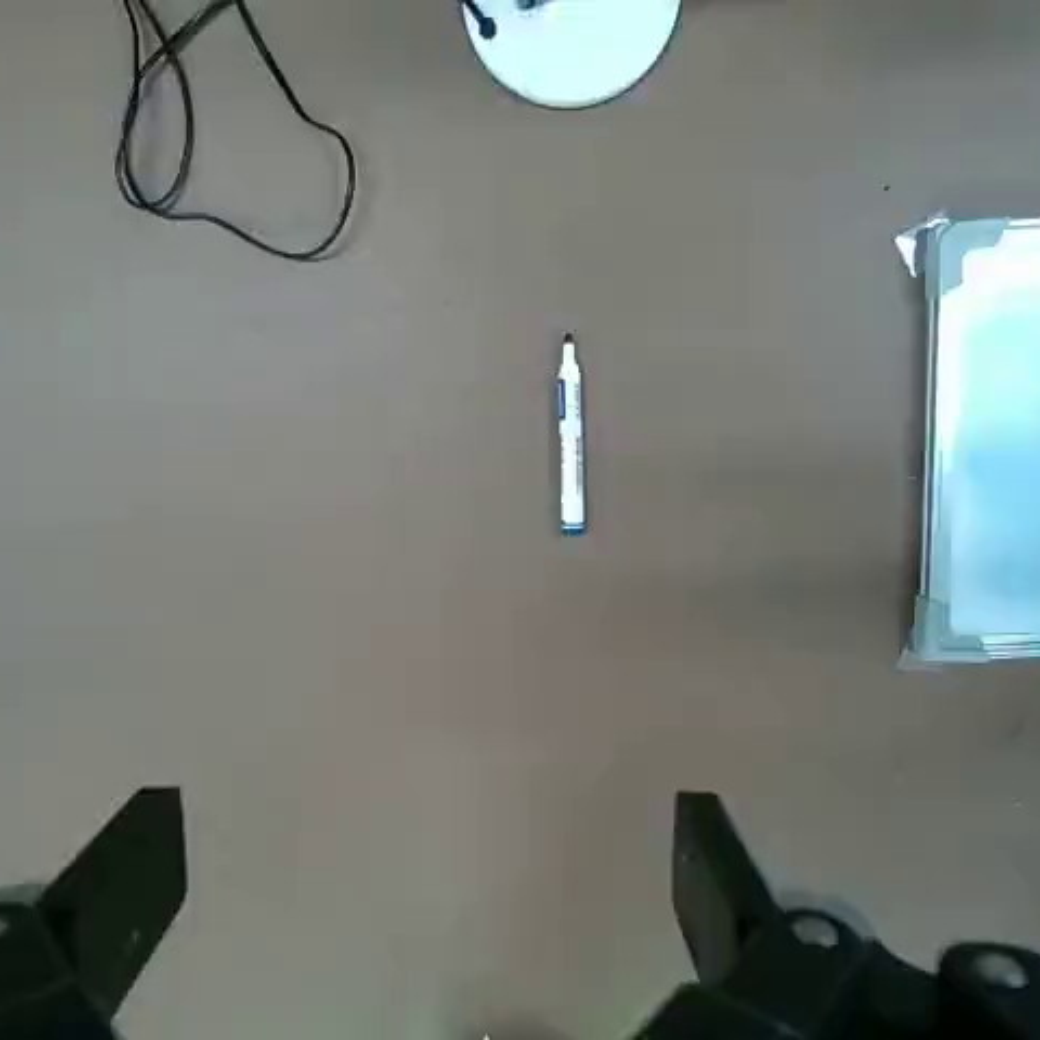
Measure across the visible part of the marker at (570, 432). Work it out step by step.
True span ≈ 13.6 cm
Endpoints: (567, 334), (575, 533)
Span in pixels = √((575 - 567)² + (533 - 334)²) = 199 px
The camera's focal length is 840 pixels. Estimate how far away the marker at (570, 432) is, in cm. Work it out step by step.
Depth = focal length · true span / span in pixels = 840 · 13.6 / 199 = 57.4 cm
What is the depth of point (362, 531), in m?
0.60
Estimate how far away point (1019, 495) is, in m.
0.56
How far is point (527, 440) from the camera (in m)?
0.58
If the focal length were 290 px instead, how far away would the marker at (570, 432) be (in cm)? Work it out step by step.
Depth = focal length · true span / span in pixels = 290 · 13.6 / 199 = 19.8 cm
